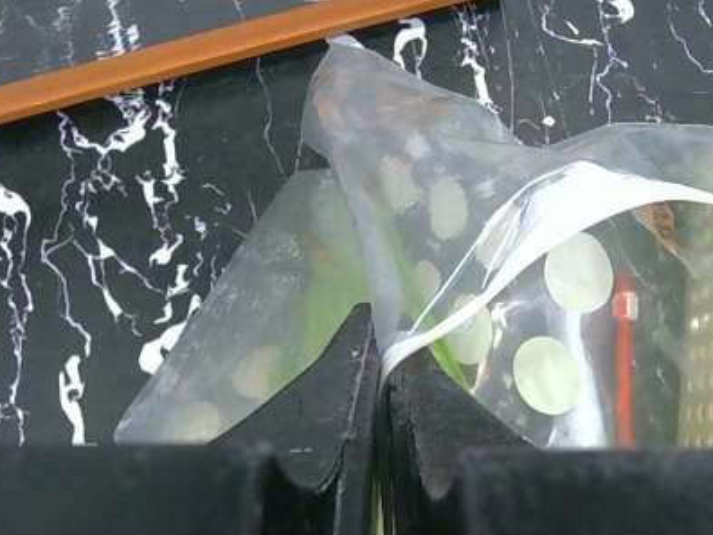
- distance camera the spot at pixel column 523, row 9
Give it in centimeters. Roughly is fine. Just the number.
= 43
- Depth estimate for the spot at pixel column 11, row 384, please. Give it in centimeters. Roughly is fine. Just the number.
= 40
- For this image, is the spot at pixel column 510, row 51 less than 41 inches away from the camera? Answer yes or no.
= Yes.
